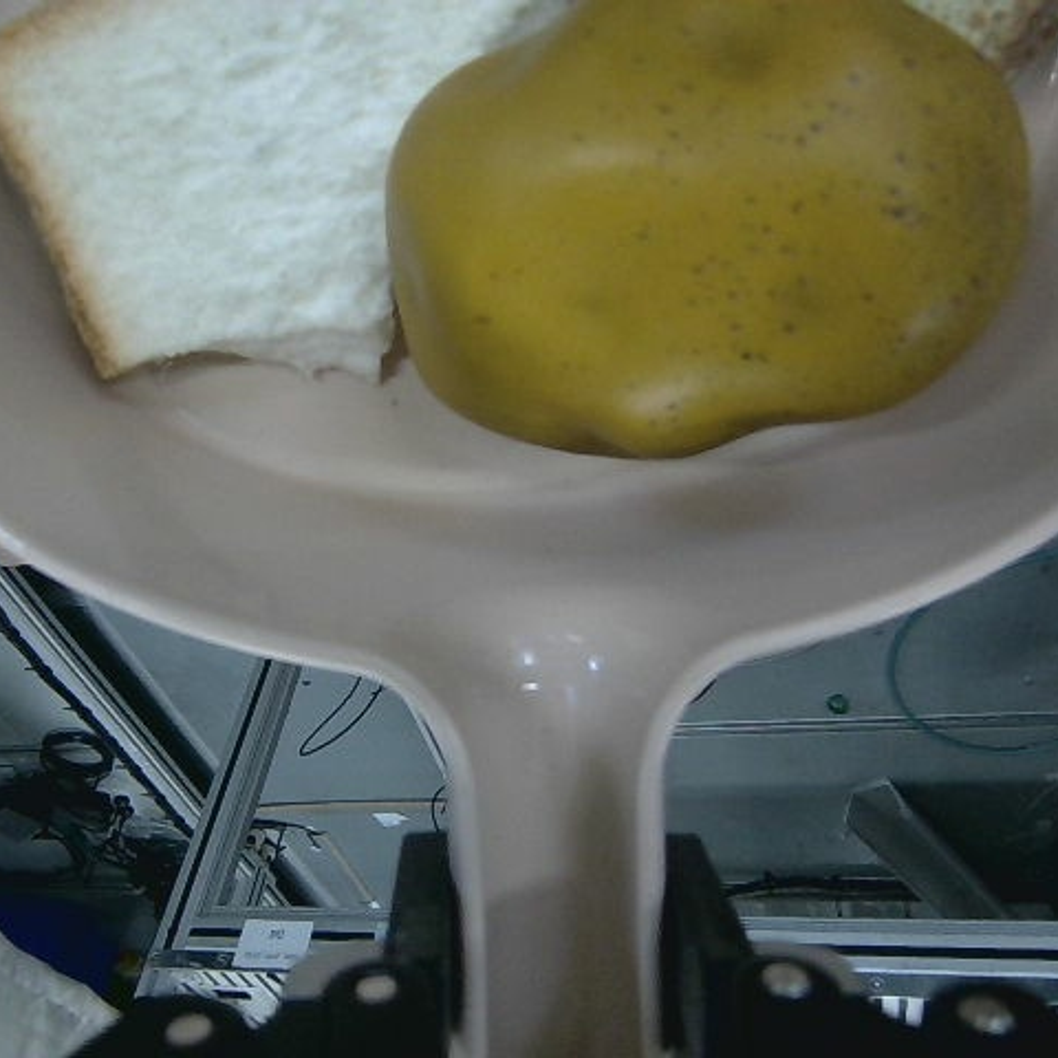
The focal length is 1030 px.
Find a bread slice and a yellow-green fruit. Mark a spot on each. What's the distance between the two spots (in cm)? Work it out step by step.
Bread slice: at (195, 148), depth ≈ 18.8 cm
Yellow-green fruit: at (688, 225), depth ≈ 14.6 cm
Difference across the image ≈ 8.6 cm
Depth difference = 18.8 − 14.6 = 4.2 cm
Distance = √(difference across the image² + depth difference²) = √(8.6² + 4.2²) = 9.6 cm
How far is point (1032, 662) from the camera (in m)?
1.676
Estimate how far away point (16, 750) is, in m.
2.023
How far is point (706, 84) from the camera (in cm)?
14.2
